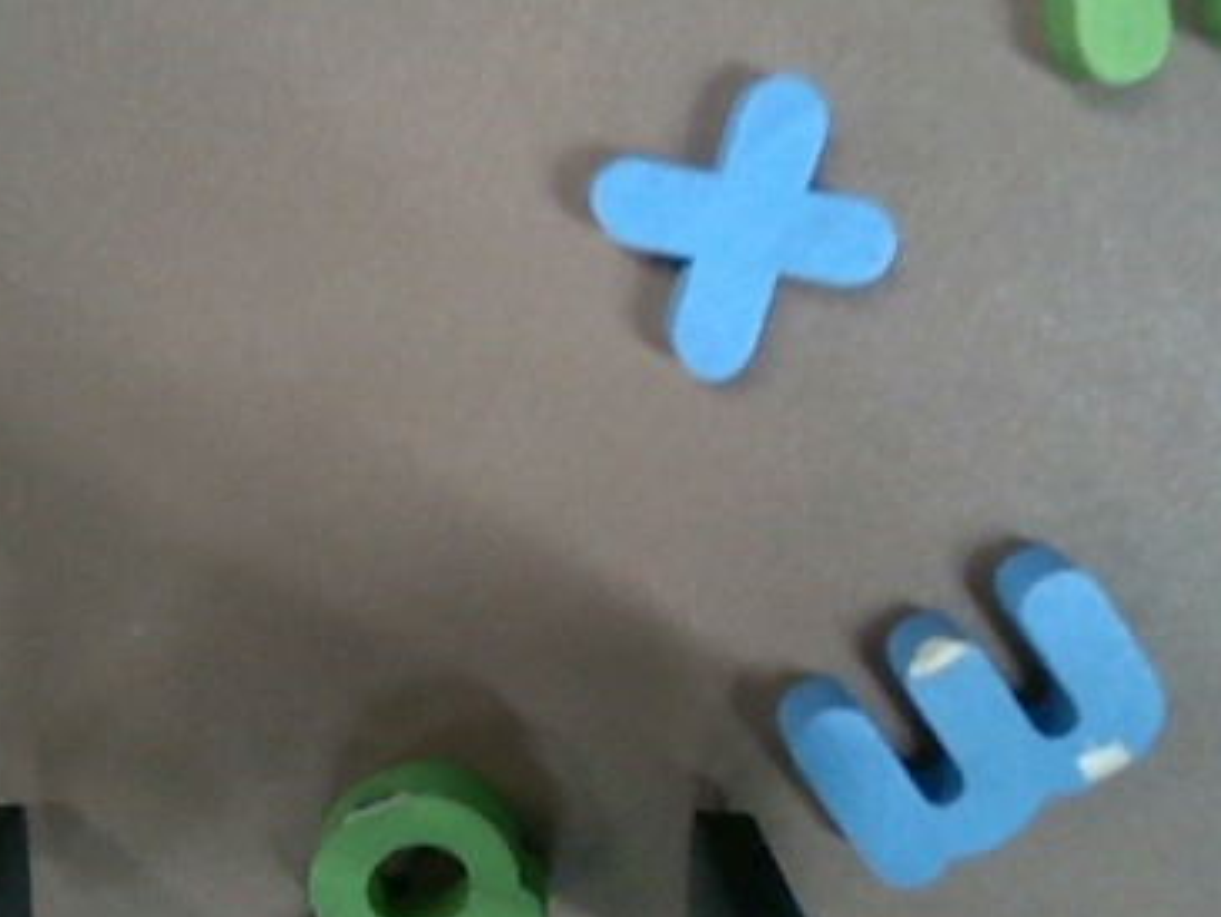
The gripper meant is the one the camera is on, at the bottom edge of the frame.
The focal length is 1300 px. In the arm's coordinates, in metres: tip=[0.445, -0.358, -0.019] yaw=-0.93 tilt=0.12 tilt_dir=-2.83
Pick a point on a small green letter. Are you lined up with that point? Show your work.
Small green letter: at (423, 898)
Spot straight below the gripper: (357, 899)
Error right in the picture ~ 0.008 m
Error up in the picture ~ 0.008 m
Picture right, in the arm's axes = (cos(yaw), sin(yaw)) = (cos(-0.93), sin(-0.93)) = (0.598, -0.802)
Picture up, in the arm's axes = (-sin(yaw), cos(yaw)) = (0.802, 0.598)
Move = error right * picture right + error up * picture up = 0.008 * (0.598, -0.802) + 0.008 * (0.802, 0.598) = (0.011, -0.002) m
Goal = tip + move = (0.445, -0.358) + (0.011, -0.002) = (0.456, -0.360) m
Length of the move = sqrt(0.011**2 + (-0.002)**2) = 0.011 m
Lined up (within 0.02 m)? 0.011 < 0.02, so yes
